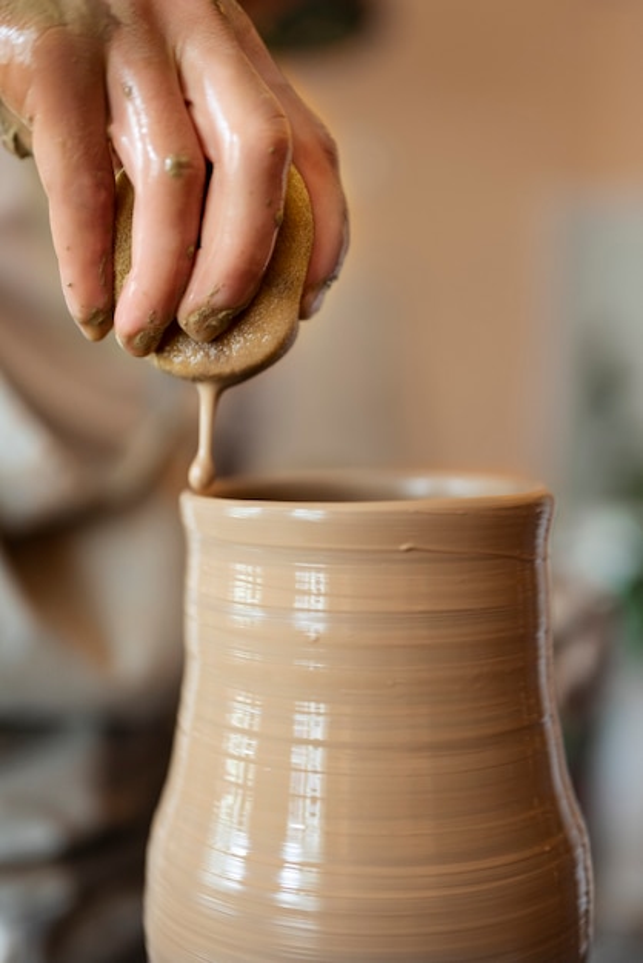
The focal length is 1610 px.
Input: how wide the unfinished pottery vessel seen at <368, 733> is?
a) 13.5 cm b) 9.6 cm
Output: a
